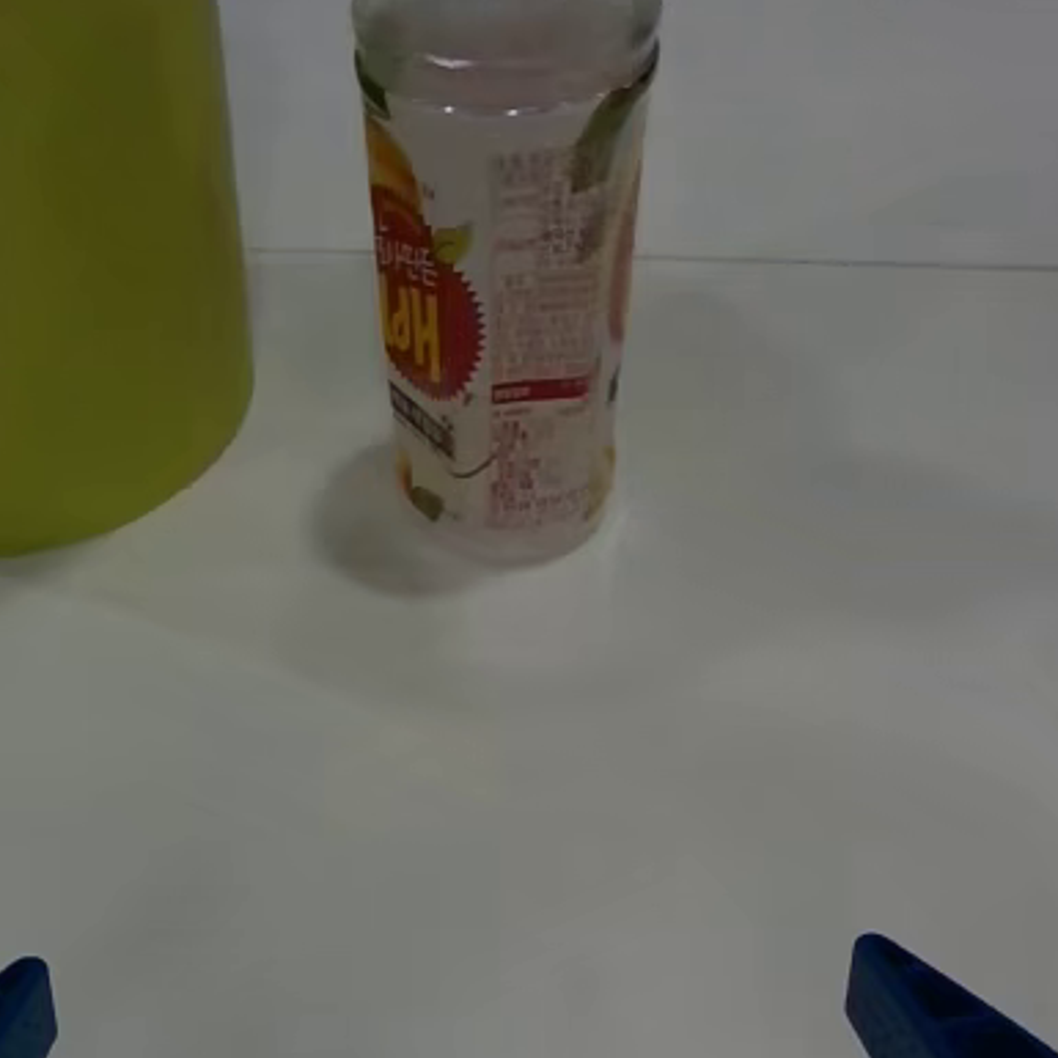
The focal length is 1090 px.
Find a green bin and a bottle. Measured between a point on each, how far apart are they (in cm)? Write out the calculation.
Green bin: pixel (17, 169), depth: about 25.0 cm
Bottle: pixel (504, 199), depth: about 23.5 cm
Difference across the image: about 11.4 cm
Depth difference = 25.0 - 23.5 = 1.5 cm
Straight-line distance = sqrt(difference across the image^2 + depth difference^2) = sqrt(11.4^2 + 1.5^2) = 11.5 cm
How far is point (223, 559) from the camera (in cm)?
33.6
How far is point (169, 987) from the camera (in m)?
0.251
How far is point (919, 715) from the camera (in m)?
0.291
